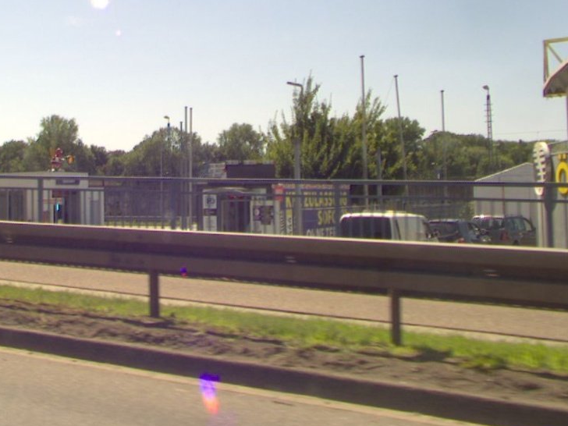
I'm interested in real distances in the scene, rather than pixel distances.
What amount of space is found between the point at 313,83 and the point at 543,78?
28.0ft

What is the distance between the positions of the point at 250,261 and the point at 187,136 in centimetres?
1949

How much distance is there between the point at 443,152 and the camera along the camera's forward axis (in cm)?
3502

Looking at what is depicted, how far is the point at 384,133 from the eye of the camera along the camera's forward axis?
34721 mm

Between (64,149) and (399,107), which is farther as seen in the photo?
(64,149)

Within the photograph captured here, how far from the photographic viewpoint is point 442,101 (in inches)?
1380

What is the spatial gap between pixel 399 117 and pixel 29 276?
22.3 meters

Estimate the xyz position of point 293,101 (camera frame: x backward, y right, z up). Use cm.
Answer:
(-2998, 30, 419)

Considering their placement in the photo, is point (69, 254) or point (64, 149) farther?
point (64, 149)

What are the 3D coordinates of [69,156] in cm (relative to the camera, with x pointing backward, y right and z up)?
(-5960, -1731, 430)

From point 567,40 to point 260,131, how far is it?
11.7 m

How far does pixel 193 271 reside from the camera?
5865mm

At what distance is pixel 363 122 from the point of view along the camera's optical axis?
2908cm

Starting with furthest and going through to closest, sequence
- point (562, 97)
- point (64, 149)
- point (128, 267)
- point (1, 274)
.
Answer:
point (64, 149), point (562, 97), point (1, 274), point (128, 267)

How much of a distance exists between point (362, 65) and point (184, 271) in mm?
20320

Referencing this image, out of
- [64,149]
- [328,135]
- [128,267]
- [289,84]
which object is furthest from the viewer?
[64,149]

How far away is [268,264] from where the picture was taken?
18.6 ft

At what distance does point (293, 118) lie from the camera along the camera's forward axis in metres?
30.1

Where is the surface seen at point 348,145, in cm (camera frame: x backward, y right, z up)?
(-2918, 224, 244)

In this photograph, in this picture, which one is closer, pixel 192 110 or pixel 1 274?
pixel 1 274

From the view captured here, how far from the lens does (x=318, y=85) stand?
30.0 m

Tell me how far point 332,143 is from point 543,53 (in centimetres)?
787

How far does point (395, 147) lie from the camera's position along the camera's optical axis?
3518cm
